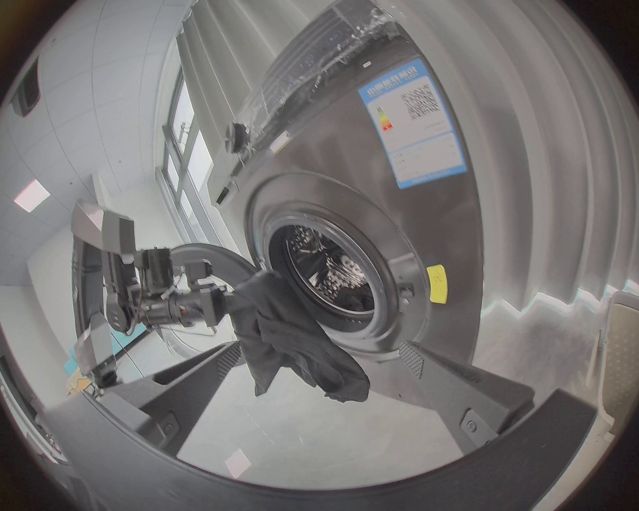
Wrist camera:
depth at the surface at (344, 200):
21.1 centimetres
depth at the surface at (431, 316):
20.6 centimetres
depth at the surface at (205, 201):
211.9 centimetres
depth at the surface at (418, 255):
18.2 centimetres
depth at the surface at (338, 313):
46.2 centimetres
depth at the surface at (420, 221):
16.1 centimetres
